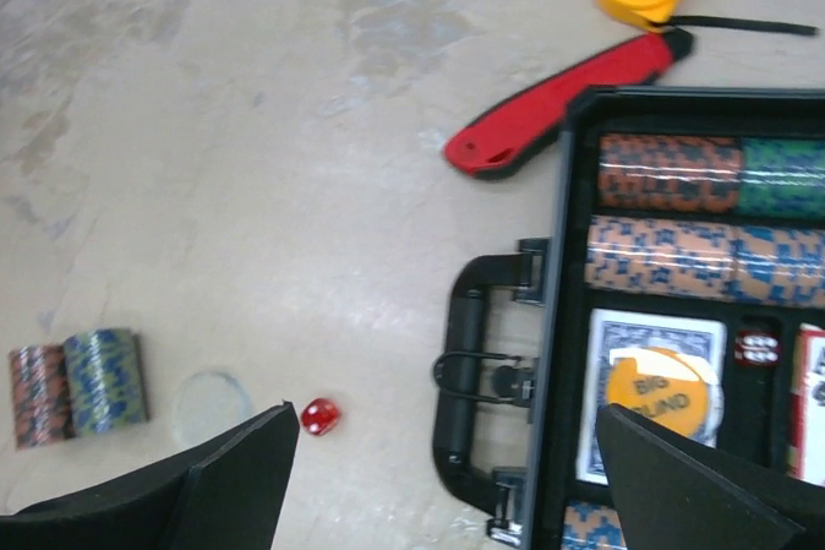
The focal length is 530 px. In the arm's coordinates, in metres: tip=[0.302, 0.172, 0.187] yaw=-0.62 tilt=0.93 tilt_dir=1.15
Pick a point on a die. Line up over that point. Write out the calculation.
Die: at (757, 347)
Where the gripper would land: (510, 391)
Offset right in the image: about 0.123 m
Offset up in the image: about 0.021 m
Image right, in the arm's axes = (cos(yaw), sin(yaw)) = (cos(-0.62), sin(-0.62)) = (0.814, -0.581)
Image up, in the arm's axes = (-sin(yaw), cos(yaw)) = (0.581, 0.814)
Move = offset right * image right + offset up * image up = 0.123 * (0.814, -0.581) + 0.021 * (0.581, 0.814) = (0.112, -0.054) m
Goal = tip + move = (0.302, 0.172) + (0.112, -0.054) = (0.414, 0.118) m
Distance to move = sqrt(0.112^2 + (-0.054)^2) = 0.124 m
Lined up to begin with (within 0.02 m)? 0.124 >= 0.02, so no
